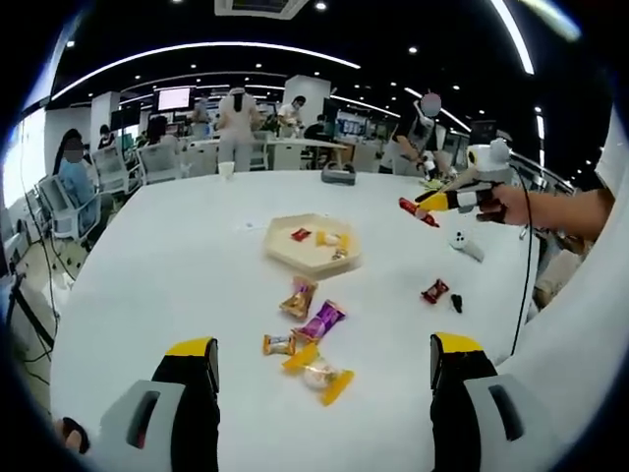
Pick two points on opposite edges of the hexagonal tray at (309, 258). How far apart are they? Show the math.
Actual size ~ 21.0 cm
Edges: (267, 229), (358, 259)
Size in the image = sqrt((358 - 267)**2 + (259 - 229)**2) = 96 px
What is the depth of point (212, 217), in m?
0.536
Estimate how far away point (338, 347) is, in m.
0.260
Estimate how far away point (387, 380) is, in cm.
21.7
